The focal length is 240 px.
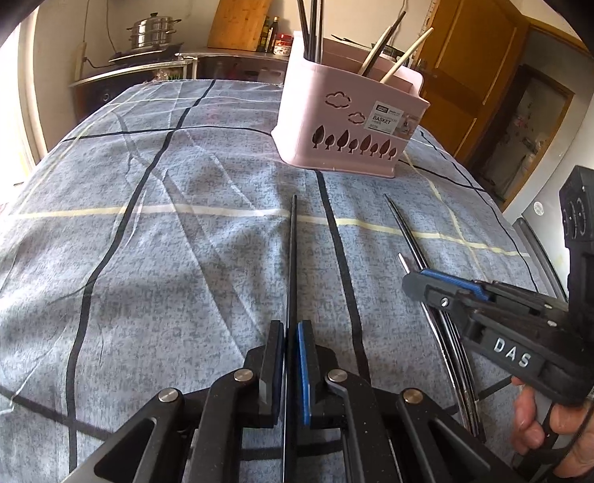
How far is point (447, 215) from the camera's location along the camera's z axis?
0.26 m

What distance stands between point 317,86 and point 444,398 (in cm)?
26.0

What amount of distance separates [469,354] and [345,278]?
119mm

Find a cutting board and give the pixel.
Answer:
(239, 20)

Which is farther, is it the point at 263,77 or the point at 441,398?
the point at 263,77

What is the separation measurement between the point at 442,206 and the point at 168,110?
40.3 cm

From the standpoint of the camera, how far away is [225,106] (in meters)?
0.32

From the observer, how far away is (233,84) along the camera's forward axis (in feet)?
1.42

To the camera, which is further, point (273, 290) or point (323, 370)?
point (273, 290)

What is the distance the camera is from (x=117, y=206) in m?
0.15

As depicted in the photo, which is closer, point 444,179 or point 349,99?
point 349,99

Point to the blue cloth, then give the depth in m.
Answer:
(137, 224), 0.148 m

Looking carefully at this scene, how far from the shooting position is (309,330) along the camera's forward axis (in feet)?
0.35

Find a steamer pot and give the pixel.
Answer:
(153,27)

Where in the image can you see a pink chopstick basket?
(347,125)

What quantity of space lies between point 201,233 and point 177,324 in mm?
65

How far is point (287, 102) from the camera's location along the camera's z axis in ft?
0.78

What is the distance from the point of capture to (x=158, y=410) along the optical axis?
0.167 ft

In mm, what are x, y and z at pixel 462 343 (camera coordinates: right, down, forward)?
(127, 74, 142)

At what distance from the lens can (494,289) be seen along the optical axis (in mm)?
129

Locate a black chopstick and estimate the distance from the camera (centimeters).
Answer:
(294, 264), 15.5 centimeters

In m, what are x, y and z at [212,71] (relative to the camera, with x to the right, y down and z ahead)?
(-0.489, -1.026, 1.126)
